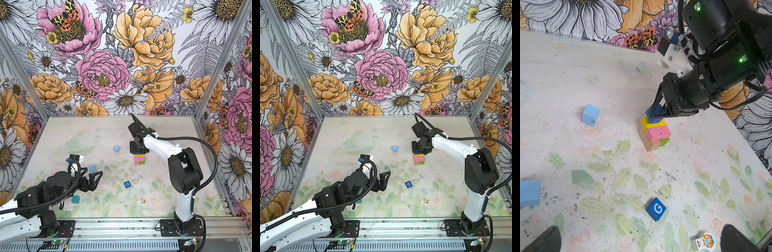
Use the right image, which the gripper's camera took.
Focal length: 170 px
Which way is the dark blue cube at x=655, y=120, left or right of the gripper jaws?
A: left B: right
B: right
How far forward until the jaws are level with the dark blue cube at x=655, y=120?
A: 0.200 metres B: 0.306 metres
B: 0.306 metres
